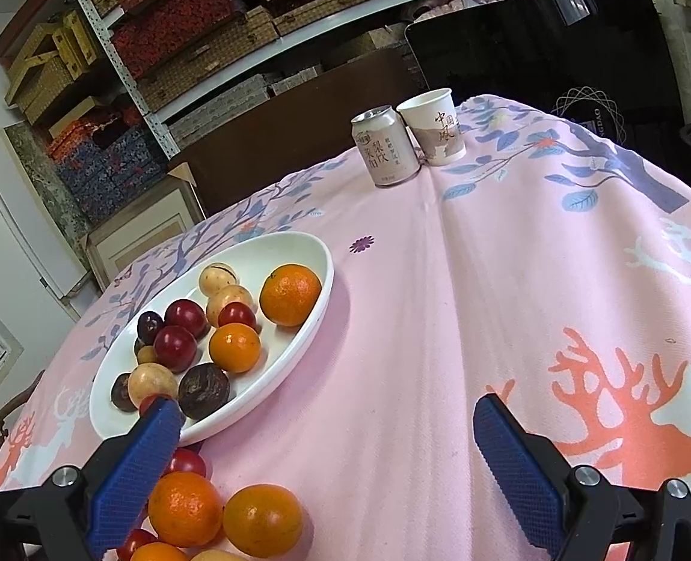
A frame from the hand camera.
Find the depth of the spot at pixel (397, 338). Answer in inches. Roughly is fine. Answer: Approximately 9 in
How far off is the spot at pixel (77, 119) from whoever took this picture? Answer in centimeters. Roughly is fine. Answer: Approximately 120 cm
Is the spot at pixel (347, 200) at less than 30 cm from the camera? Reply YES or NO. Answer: NO
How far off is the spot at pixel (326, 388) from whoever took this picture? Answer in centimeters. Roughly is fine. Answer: Approximately 22 cm
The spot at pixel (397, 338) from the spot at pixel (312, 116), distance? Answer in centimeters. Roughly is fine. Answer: Approximately 105 cm
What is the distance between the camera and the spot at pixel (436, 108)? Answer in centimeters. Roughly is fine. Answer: Approximately 39 cm
